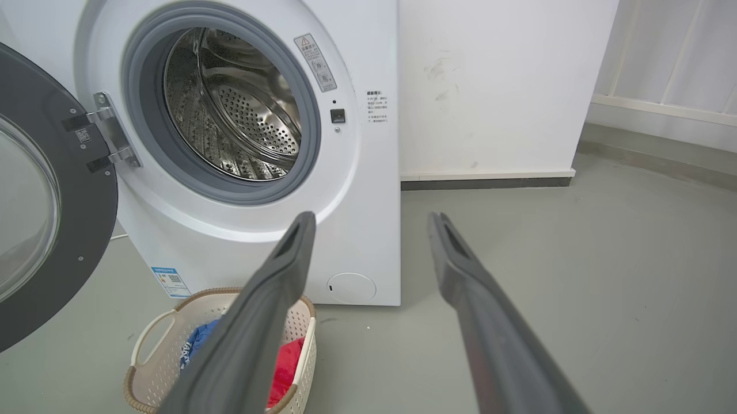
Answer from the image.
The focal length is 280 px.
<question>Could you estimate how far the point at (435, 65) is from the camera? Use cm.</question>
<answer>The point at (435, 65) sits about 91.6 cm away.</answer>
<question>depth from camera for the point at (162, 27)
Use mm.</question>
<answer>The depth is 409 mm.</answer>
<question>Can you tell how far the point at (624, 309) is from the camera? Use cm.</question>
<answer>Depth: 64.6 cm.</answer>
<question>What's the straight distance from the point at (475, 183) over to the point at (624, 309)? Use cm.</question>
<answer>About 60.6 cm.</answer>
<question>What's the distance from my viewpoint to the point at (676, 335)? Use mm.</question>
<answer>579 mm or so.</answer>
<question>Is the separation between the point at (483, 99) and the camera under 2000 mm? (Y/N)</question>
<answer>Y.</answer>
